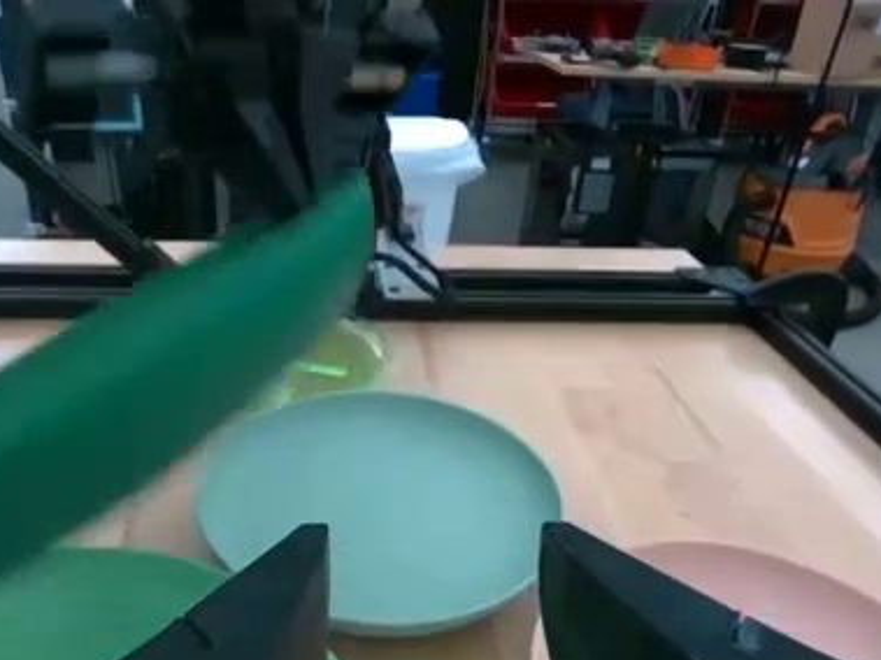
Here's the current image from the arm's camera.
If x were measured leftward from the right edge, which of the light green plate at x=33, y=637 and the image centre would have the higher x, the centre or the object? Answer: The object.
Should the operator aim the camera further right or left to push the light green plate at x=33, y=637 out of the frame sooner? Answer: Right.
Would the pink plate at x=812, y=607 be on the right or left hand side of a person facing the camera head-on? Answer: Left.
